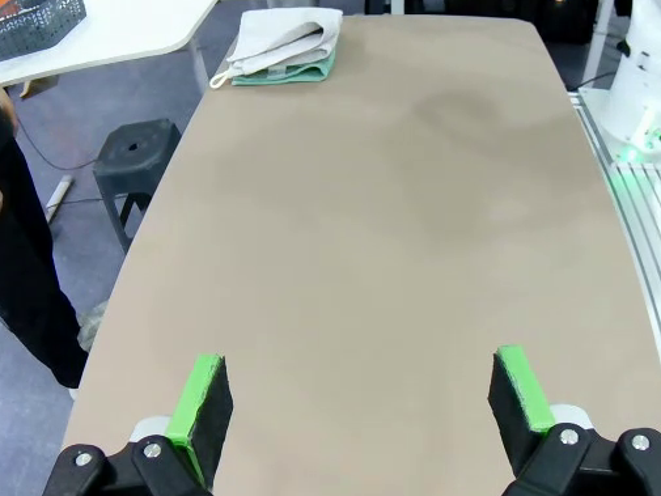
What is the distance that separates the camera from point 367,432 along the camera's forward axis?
39.4cm

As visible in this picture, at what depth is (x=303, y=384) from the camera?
1.409 feet

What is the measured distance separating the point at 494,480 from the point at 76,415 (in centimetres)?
40.6

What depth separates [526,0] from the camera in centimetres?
165.0

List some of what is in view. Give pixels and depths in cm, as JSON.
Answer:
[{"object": "basket", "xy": [30, 18], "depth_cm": 99.6}, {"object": "towels", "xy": [285, 45], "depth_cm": 73.4}]

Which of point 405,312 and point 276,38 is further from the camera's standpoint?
point 276,38

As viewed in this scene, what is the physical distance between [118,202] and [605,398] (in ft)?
6.158

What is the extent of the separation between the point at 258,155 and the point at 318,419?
1.226 feet

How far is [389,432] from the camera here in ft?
1.285

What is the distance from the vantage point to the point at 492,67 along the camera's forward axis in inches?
28.76

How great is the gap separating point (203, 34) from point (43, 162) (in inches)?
54.99

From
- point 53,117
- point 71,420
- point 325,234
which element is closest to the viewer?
point 71,420

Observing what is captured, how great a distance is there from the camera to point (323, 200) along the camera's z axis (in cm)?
57.0

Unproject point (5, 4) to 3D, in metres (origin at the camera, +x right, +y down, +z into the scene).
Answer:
(-1.052, -0.756, 1.115)

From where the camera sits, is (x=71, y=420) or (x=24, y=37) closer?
(x=71, y=420)

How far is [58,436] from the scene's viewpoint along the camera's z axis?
129.6 cm

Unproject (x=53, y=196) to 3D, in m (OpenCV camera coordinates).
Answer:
(-1.311, -0.228, 1.969)

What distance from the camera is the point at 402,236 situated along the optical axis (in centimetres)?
52.6
